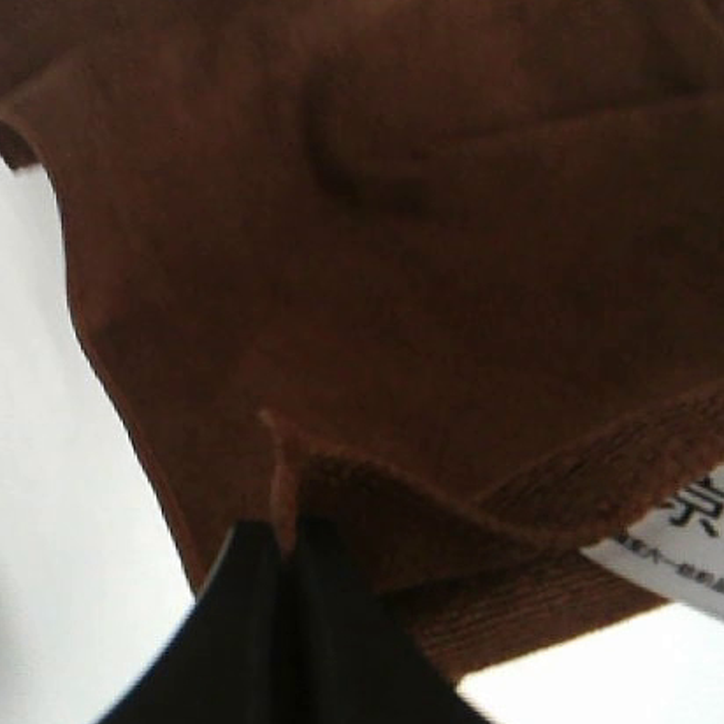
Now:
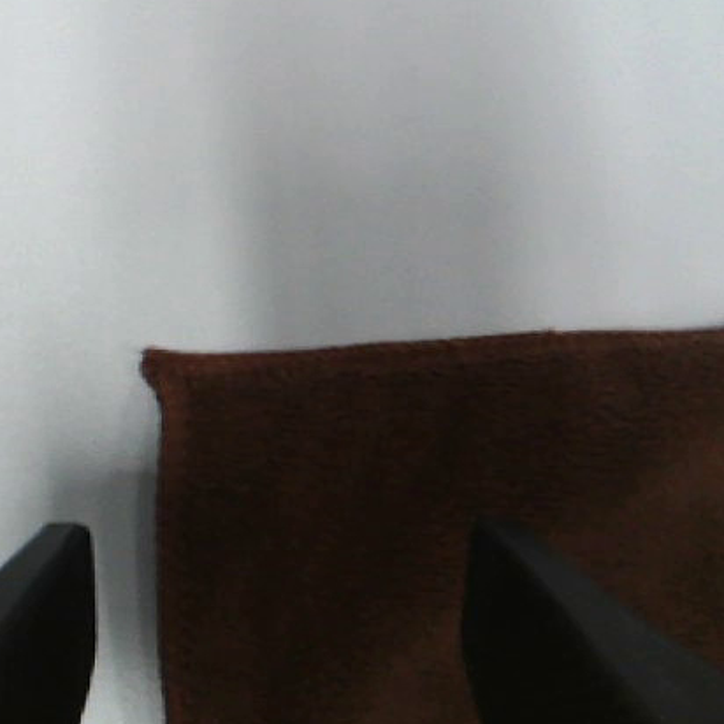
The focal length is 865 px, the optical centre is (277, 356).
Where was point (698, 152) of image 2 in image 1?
out of view
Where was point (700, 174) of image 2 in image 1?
out of view
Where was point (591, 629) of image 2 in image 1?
on the gripper
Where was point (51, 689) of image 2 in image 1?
on the gripper
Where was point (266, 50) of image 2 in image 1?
out of view
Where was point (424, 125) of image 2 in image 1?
out of view
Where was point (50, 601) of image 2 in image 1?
on the gripper
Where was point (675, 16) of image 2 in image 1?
out of view
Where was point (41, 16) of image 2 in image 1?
out of view
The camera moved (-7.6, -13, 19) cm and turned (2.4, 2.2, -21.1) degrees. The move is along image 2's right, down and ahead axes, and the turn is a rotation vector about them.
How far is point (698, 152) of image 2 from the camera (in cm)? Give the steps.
Same point in image 1: out of view, so can't triangulate
Depth by eye ~ 16.0 cm
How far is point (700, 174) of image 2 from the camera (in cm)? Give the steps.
Same point in image 1: out of view, so can't triangulate
Depth by eye ~ 16.0 cm
